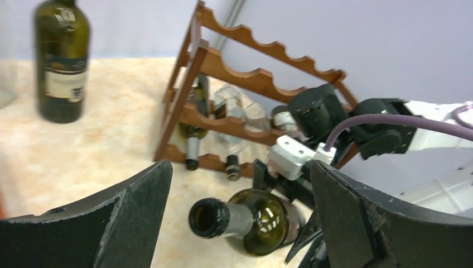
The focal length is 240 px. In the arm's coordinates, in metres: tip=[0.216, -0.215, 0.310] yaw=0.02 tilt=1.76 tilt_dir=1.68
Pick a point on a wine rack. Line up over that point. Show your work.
Wine rack: pixel (199, 58)
Going straight down, the gripper lands at: (214, 204)
Offset right in the picture ≈ -0.045 m
Offset up in the picture ≈ 0.240 m
Picture right, in the arm's axes = (cos(yaw), sin(yaw)) = (cos(0.02), sin(0.02)) = (1.000, 0.020)
Picture up, in the arm's axes = (-sin(yaw), cos(yaw)) = (-0.020, 1.000)
Move = offset right × picture right + offset up × picture up = -0.045 × (1.000, 0.020) + 0.240 × (-0.020, 1.000) = (-0.050, 0.239) m
Goal = tip + move = (0.216, -0.215) + (-0.050, 0.239) = (0.166, 0.024) m
Length of the move = √((-0.050)² + 0.239²) = 0.244 m
Lined up to begin with (within 0.02 m)? 0.244 ≥ 0.02, so no
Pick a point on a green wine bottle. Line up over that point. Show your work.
Green wine bottle: pixel (61, 22)
Going straight down, the gripper lands at: (214, 204)
Offset right in the picture ≈ -0.243 m
Offset up in the picture ≈ 0.262 m
Picture right, in the arm's axes = (cos(yaw), sin(yaw)) = (cos(0.02), sin(0.02)) = (1.000, 0.020)
Picture up, in the arm's axes = (-sin(yaw), cos(yaw)) = (-0.020, 1.000)
Move = offset right × picture right + offset up × picture up = -0.243 × (1.000, 0.020) + 0.262 × (-0.020, 1.000) = (-0.248, 0.257) m
Goal = tip + move = (0.216, -0.215) + (-0.248, 0.257) = (-0.032, 0.042) m
Length of the move = √((-0.248)² + 0.257²) = 0.357 m
Lined up to begin with (within 0.02 m)? 0.357 ≥ 0.02, so no
